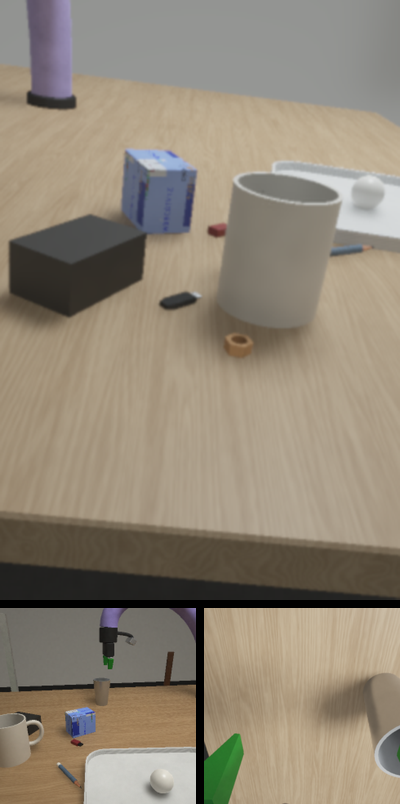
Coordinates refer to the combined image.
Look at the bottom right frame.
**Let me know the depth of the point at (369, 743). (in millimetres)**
Approximately 316 mm.

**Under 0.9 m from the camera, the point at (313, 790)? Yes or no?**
Yes.

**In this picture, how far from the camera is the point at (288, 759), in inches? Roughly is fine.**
Roughly 14 in from the viewpoint.

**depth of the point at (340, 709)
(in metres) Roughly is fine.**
Estimated at 0.28 m.

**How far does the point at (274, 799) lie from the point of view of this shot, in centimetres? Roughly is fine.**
About 41 cm from the camera.

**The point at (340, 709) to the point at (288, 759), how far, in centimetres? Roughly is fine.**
Close to 12 cm.

